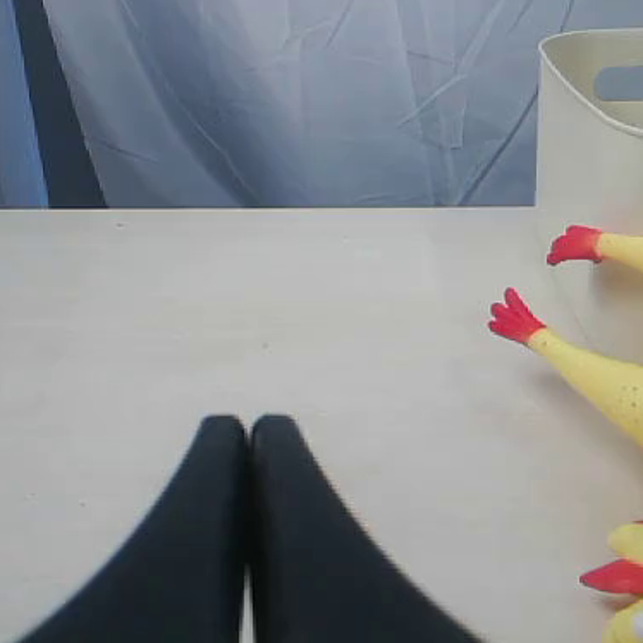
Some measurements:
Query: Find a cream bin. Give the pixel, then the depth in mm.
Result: x=606, y=159, 434 mm
